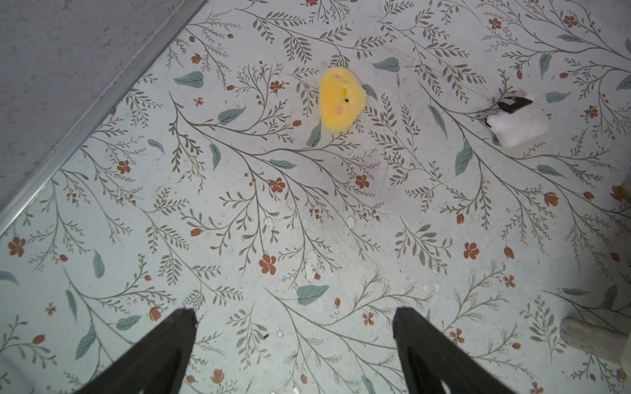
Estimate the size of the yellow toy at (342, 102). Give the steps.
Real size: about 6.0 cm
Edge pixels: (342, 68), (342, 131)
Size in the image = 131 - 68 = 63 px
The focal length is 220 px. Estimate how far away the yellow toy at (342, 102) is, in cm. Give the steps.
Depth = focal length * real size / size in the image = 220 * 6.0 / 63 = 21.0 cm
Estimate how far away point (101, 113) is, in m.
0.239
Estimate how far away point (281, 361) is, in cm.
20.5
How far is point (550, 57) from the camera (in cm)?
25.5
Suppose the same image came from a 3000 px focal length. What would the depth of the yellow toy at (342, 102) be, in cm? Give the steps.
Depth = focal length * real size / size in the image = 3000 * 6.0 / 63 = 285.7 cm
